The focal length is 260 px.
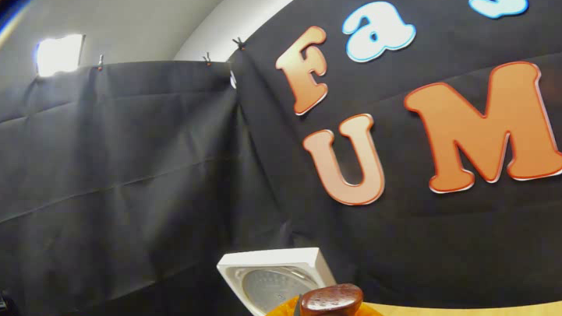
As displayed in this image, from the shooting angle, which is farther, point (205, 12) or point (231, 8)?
point (205, 12)

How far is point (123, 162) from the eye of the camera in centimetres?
81.0

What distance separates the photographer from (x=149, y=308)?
622 millimetres

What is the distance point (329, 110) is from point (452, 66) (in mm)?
447

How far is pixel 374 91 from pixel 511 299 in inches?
33.19

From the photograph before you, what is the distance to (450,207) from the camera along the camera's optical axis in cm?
54.3

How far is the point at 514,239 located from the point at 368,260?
54.6 cm

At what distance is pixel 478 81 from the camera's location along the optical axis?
1.421 feet

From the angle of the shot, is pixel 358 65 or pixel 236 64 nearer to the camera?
pixel 358 65

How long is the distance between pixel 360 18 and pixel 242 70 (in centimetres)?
75.4

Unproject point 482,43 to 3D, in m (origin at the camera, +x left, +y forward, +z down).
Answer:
(-0.466, 0.397, -0.350)

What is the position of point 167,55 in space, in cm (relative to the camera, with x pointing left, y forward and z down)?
(130.3, 235.3, -131.5)

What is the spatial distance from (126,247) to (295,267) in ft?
2.162

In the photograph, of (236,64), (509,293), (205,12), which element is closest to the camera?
(509,293)

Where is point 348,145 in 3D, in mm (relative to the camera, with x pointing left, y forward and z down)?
(-219, 799, -48)

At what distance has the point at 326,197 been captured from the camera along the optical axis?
92.9cm

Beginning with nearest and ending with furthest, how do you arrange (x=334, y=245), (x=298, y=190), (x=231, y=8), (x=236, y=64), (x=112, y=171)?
(x=112, y=171)
(x=334, y=245)
(x=298, y=190)
(x=236, y=64)
(x=231, y=8)

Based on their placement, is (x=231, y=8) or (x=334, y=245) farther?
(x=231, y=8)

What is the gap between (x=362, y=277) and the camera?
850 mm

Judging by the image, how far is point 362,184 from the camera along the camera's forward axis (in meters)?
0.777

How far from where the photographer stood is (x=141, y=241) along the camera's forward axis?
0.724 m

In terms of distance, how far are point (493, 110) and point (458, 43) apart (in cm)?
21.6

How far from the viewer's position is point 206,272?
32.20 inches
